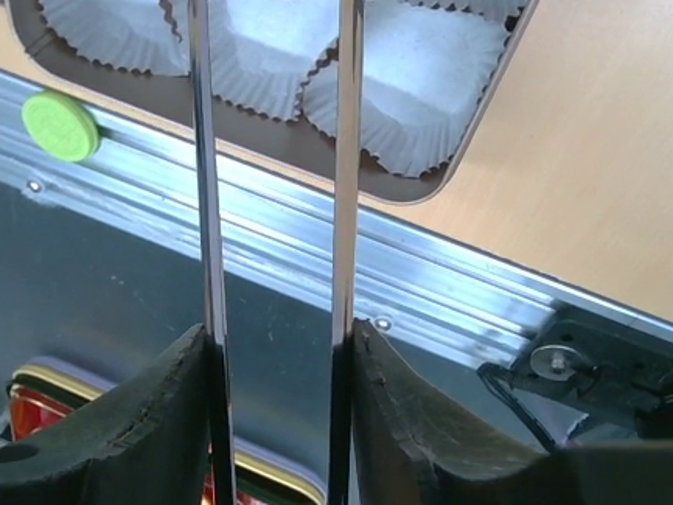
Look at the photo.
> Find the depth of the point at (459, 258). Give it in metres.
Somewhere near 0.328m.
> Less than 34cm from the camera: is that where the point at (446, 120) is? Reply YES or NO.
YES.
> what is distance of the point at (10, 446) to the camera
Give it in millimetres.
It's roughly 75mm from the lens.
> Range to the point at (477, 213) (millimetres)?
Maybe 302mm.
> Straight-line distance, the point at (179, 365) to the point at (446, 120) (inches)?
About 7.2in.
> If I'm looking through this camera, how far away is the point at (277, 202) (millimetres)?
Maybe 339mm.
